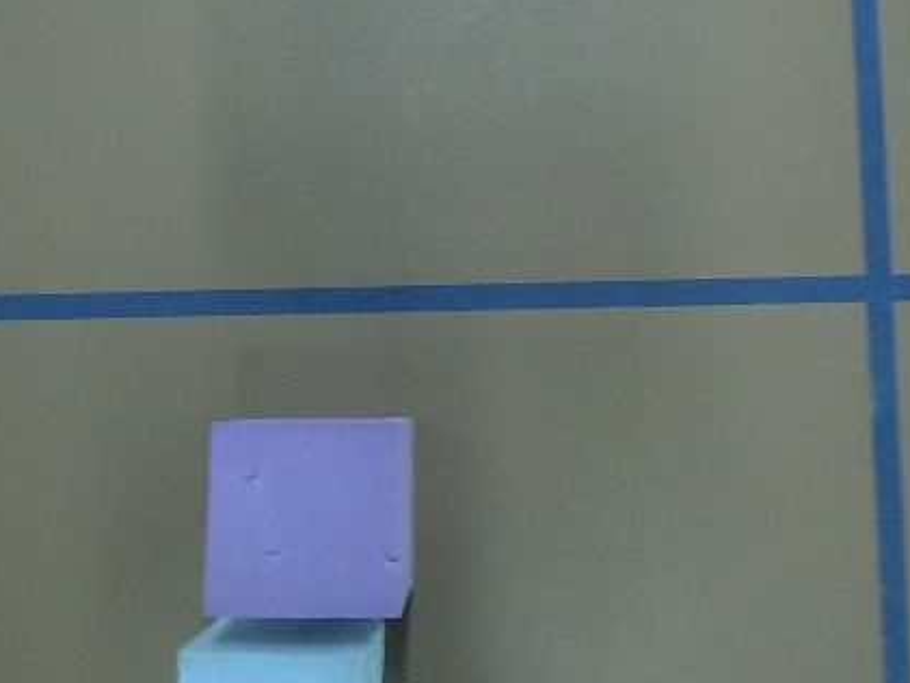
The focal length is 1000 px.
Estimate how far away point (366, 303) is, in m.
0.384
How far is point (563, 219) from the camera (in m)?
0.385
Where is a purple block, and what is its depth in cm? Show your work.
Position in the image: (310, 528)
Edges: (309, 420), (309, 617)
Apparent size = 617 - 420 = 197 px
Actual size ~ 6.0 cm
Depth = focal length * actual size / apparent size = 1000 * 6.0 / 197 = 30.5 cm
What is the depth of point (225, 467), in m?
0.318
